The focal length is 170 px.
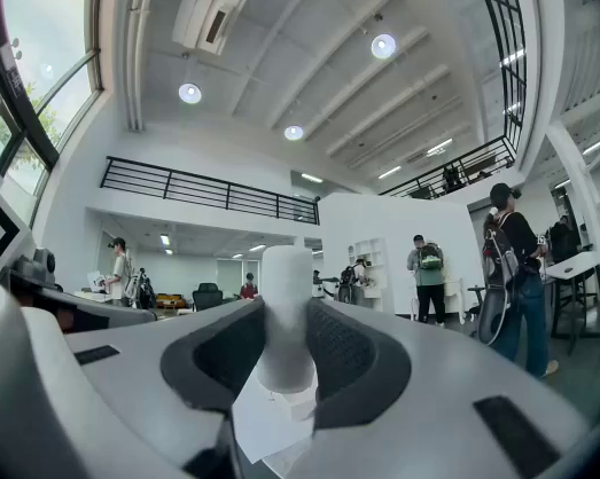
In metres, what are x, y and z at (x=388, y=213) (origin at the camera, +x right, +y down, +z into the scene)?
(2.217, -0.605, 4.085)

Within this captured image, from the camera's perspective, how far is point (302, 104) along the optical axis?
4738 millimetres

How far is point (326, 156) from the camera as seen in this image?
717.9cm

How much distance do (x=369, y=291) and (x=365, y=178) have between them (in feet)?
22.247

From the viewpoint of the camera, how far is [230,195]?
4386 mm

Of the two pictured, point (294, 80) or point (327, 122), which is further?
point (327, 122)

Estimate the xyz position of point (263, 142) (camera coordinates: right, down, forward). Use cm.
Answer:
(-127.4, -338.2, 541.4)

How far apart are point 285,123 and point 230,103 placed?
207.3 centimetres

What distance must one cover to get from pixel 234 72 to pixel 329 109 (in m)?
3.206

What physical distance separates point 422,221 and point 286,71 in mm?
5266

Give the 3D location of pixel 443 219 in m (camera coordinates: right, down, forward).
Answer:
(3.042, -0.341, 3.114)

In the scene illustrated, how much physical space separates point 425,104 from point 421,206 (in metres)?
4.333

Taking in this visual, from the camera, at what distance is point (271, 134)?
564.5 centimetres

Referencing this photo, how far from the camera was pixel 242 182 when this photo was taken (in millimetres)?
4829

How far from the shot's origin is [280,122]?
5.347m

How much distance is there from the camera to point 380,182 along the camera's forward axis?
8699 mm

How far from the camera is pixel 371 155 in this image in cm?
688.6

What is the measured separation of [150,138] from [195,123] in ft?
4.681

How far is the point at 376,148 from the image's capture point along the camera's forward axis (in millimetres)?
6514

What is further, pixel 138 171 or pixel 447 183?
pixel 447 183
